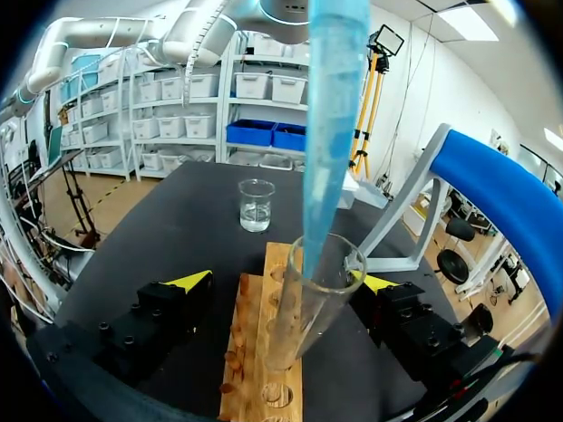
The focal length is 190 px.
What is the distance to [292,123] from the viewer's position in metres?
2.051

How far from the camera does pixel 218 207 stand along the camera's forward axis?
1.353 ft

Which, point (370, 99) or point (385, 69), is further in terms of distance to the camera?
point (370, 99)

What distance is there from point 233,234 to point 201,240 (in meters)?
0.062

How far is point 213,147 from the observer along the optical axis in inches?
78.74

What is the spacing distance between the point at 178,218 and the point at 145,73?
8.404 feet

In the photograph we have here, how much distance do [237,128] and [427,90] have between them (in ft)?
8.315

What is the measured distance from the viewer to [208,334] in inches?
7.42

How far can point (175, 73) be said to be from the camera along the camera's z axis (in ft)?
5.253

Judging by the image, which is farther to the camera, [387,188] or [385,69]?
[387,188]

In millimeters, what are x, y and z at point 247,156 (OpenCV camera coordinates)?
(-371, -604, 2030)

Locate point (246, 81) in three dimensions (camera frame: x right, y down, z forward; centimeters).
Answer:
(-30.0, -107.9, 131.9)

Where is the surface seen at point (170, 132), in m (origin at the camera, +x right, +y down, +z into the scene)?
(-1.154, -0.808, 1.628)

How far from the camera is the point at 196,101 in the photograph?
1457 millimetres

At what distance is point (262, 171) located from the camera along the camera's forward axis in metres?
0.604

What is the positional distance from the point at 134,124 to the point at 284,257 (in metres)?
2.336

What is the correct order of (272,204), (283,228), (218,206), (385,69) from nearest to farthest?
1. (283,228)
2. (218,206)
3. (272,204)
4. (385,69)

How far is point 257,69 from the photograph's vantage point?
1.602m

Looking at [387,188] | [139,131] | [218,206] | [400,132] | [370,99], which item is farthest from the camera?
[387,188]

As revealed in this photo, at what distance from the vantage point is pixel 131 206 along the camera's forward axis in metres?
1.489

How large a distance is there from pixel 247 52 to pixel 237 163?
120.4 centimetres

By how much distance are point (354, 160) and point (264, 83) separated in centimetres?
122.8

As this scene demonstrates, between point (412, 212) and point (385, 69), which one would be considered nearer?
point (385, 69)
